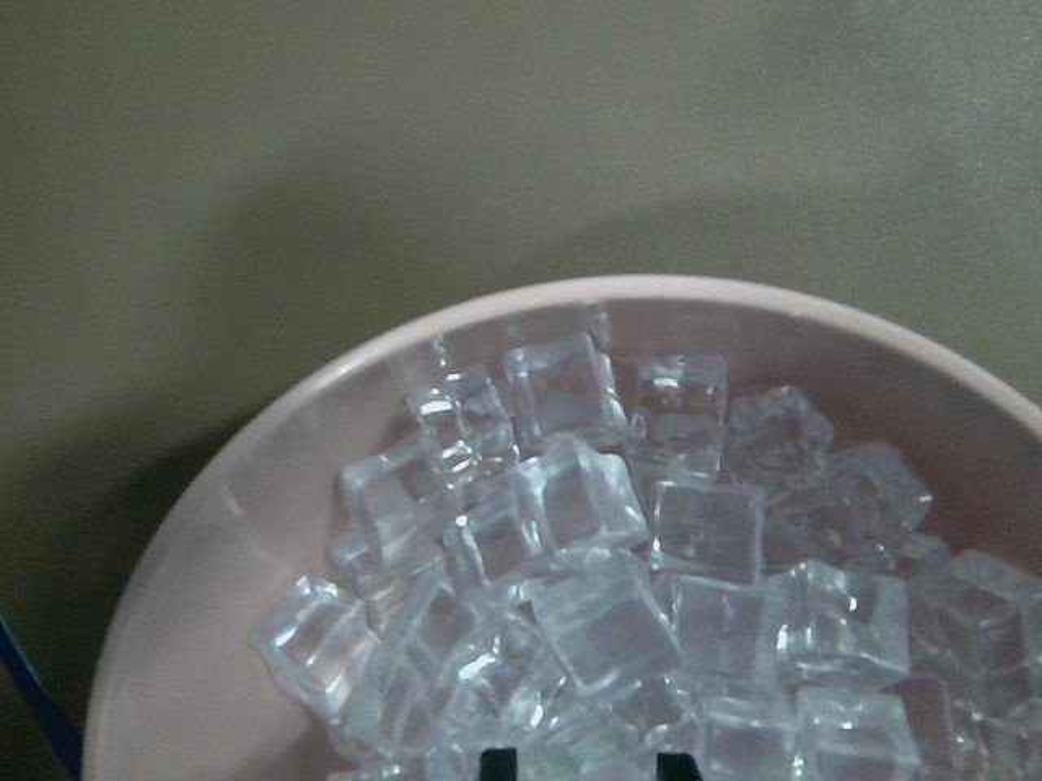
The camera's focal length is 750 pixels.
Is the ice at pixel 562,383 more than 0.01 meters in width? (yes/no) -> Yes
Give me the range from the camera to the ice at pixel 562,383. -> 0.164 meters
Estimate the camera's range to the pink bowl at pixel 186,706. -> 0.160 meters
